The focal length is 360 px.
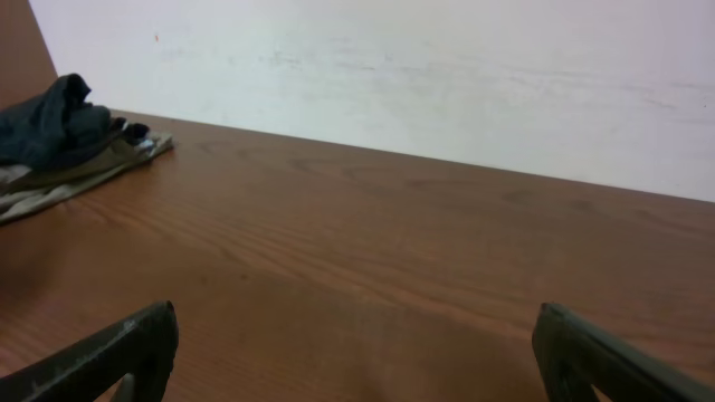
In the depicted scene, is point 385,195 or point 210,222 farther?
point 385,195

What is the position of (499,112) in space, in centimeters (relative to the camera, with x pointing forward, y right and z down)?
(54.5, 22.0, -13.2)

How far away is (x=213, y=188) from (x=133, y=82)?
0.467m

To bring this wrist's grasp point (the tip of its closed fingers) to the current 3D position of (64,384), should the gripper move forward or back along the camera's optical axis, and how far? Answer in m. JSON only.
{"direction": "back", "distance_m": 0.035}

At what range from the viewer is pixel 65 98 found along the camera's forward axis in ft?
1.622

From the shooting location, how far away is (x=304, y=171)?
0.570 metres

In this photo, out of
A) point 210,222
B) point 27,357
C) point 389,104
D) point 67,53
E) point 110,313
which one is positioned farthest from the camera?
point 67,53

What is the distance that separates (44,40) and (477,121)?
987mm

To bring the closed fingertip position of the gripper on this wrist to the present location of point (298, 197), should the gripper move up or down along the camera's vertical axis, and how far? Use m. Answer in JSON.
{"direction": "up", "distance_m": 0.038}

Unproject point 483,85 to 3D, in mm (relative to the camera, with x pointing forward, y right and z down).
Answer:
(537, 192, -170)

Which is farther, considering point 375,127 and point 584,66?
point 375,127

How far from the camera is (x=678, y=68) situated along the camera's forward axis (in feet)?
1.465

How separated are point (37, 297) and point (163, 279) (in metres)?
0.108

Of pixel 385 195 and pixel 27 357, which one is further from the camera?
pixel 385 195

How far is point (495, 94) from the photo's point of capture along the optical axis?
53.6cm

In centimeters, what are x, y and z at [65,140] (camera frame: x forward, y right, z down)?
(46.3, -37.3, -7.7)

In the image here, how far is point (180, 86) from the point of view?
2.463 feet

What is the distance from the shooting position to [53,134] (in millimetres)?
455

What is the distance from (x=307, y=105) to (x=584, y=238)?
479 mm

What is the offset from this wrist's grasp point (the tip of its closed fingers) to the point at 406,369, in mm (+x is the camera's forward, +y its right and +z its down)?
(179, 40, 94)

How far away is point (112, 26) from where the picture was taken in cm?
74.6

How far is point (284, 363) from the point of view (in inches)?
10.87

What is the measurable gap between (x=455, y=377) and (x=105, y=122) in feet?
1.816

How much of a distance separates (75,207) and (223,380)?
36.1 centimetres

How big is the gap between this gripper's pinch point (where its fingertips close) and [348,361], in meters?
0.205

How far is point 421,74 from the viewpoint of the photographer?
56.2 cm

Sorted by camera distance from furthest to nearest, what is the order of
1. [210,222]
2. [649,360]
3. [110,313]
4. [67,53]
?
1. [67,53]
2. [210,222]
3. [110,313]
4. [649,360]
